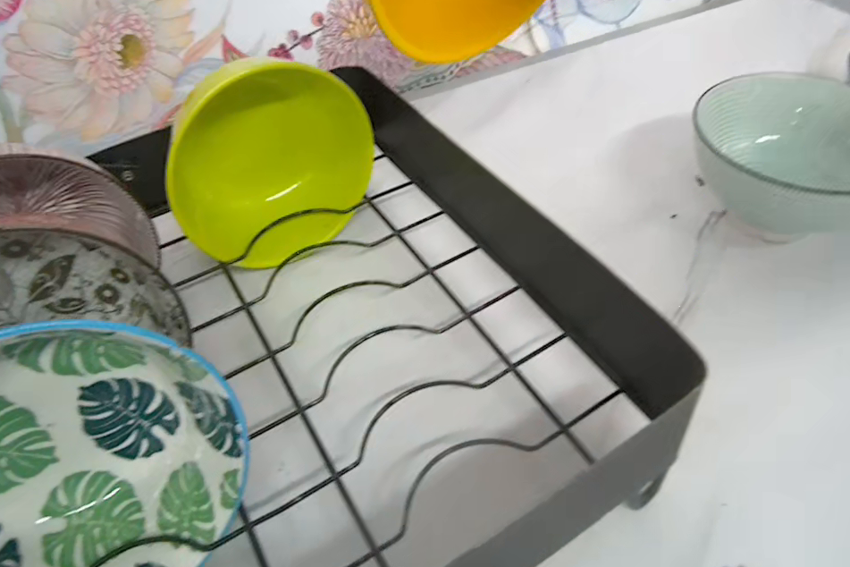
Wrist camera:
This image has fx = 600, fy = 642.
If the robot picked up the green-leaf bowl at (54, 445), it would carry it to the lime green smooth bowl at (275, 132) by moving it to the right in the frame.
the depth move for the lime green smooth bowl at (275, 132) to reach the green-leaf bowl at (54, 445), relative to the camera, is closer
The green-leaf bowl at (54, 445) is the target; the vertical direction the lime green smooth bowl at (275, 132) needs to travel in the image is down.
